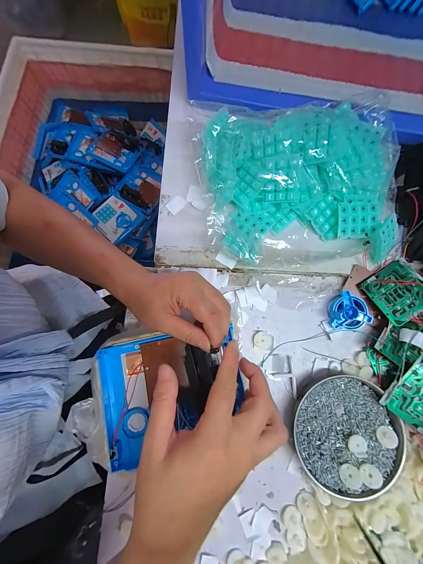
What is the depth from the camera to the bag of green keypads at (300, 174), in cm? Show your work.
Opposite edges: (200, 161), (397, 161)
Physical span parallel to the image plane ≈ 28.2 cm
Span in pixels = 397 - 200 = 197 px
Focal length ≈ 220 px
Depth = focal length * physical span / span in pixels = 220 * 28.2 / 197 = 31.5 cm
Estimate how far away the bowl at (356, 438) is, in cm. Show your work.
Opposite edges: (349, 375), (349, 502)
Physical span parallel to the image plane ≈ 16.3 cm
Span in pixels = 502 - 375 = 127 px
Depth = focal length * physical span / span in pixels = 220 * 16.3 / 127 = 28.2 cm
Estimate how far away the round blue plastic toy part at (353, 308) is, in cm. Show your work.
Opposite edges: (328, 317), (372, 317)
Physical span parallel to the image plane ≈ 6.3 cm
Span in pixels = 372 - 328 = 44 px
Depth = focal length * physical span / span in pixels = 220 * 6.3 / 44 = 31.5 cm
